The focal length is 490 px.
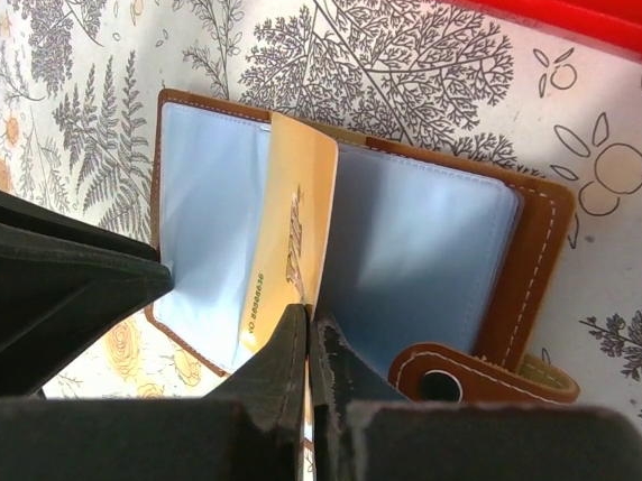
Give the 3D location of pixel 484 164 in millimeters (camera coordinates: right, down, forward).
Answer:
(41, -19, 123)

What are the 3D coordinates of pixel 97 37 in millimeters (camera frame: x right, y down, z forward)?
(-111, -100, 239)

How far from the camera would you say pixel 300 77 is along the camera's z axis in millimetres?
160

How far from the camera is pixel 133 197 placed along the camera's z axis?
0.23 meters

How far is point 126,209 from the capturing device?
0.767ft

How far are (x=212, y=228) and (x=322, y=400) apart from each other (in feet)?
0.39

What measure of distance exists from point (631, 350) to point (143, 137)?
20.1 cm

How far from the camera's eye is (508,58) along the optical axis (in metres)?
0.12

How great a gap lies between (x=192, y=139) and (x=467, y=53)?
10.1 cm

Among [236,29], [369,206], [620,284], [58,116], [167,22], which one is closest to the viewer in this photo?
[620,284]

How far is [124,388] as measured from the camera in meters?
0.25

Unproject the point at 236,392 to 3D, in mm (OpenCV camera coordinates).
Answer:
(-14, 26, 80)

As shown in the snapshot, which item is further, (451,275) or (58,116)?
(58,116)

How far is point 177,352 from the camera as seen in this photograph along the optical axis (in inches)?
8.48

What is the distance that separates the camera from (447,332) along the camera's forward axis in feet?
0.40

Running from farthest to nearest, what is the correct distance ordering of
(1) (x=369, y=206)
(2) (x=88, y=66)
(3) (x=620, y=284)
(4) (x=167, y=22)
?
(2) (x=88, y=66)
(4) (x=167, y=22)
(1) (x=369, y=206)
(3) (x=620, y=284)

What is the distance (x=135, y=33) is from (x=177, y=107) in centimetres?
6.5

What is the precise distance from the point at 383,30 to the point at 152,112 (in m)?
0.12

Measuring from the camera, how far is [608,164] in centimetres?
10.8

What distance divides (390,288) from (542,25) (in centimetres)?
7.1

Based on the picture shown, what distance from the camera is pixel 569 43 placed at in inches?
4.36

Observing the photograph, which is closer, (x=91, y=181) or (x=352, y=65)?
(x=352, y=65)
